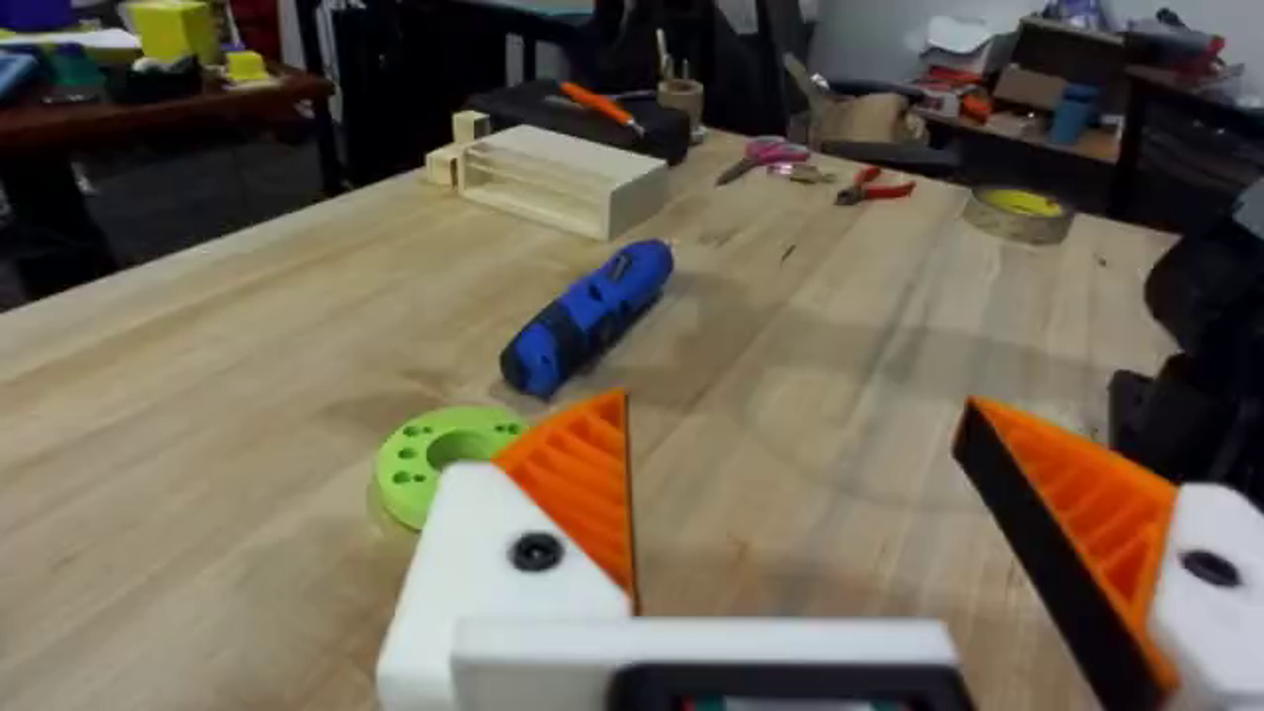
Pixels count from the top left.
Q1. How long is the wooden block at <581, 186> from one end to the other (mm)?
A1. Physically, the wooden block at <581, 186> is about 208 mm in length.

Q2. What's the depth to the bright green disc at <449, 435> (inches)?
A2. The camera sees the bright green disc at <449, 435> at a depth of 15.8 in.

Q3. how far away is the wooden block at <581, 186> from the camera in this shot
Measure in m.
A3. Measured from the camera, the wooden block at <581, 186> is 0.671 m away.

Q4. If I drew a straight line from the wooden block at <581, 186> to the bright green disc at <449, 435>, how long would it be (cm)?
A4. The wooden block at <581, 186> and the bright green disc at <449, 435> sit about 34.3 cm from each other.

